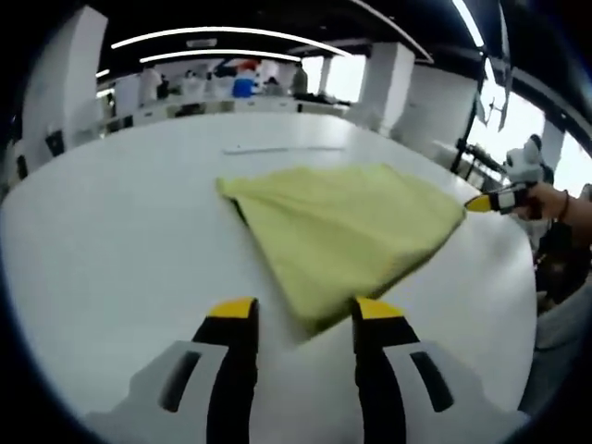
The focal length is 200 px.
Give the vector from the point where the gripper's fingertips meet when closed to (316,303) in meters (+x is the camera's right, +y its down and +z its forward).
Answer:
(0.012, 0.008, 0.001)

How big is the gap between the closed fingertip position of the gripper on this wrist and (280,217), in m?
0.088

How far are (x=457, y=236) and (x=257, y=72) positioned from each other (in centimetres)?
652.8

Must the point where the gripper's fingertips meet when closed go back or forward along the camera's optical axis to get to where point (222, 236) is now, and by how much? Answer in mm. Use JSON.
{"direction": "forward", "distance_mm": 47}

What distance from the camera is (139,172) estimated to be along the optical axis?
0.814 ft

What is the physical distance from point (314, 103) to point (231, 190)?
2.668 m

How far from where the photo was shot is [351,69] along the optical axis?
409.9cm

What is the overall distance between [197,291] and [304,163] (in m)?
0.282

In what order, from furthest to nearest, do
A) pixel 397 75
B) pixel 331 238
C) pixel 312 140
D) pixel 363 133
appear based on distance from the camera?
pixel 397 75 → pixel 363 133 → pixel 312 140 → pixel 331 238

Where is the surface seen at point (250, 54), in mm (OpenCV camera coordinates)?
(-1595, -4924, 4231)

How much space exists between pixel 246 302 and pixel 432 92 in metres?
5.210

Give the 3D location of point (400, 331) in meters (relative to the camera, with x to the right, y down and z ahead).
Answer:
(0.046, 0.054, 0.074)

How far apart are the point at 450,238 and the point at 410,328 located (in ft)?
0.721

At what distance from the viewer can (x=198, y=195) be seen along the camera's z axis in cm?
21.8

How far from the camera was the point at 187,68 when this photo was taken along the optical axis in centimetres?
377.7

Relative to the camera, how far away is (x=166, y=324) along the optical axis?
3.70 inches

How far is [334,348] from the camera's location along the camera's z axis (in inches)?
4.12

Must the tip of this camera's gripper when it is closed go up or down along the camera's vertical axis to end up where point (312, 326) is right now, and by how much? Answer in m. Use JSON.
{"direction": "down", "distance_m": 0.021}

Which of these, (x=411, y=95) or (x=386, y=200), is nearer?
(x=386, y=200)

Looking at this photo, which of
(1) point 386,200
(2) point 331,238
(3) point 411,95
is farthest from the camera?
(3) point 411,95

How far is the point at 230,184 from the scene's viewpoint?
0.246m

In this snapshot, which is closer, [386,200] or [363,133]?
[386,200]

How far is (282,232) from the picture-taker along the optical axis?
178mm

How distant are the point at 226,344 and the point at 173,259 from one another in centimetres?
10.8

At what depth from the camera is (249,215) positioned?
0.189 m

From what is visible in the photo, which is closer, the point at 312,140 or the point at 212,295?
the point at 212,295

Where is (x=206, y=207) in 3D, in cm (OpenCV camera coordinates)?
(-10.8, -1.1, 20.2)
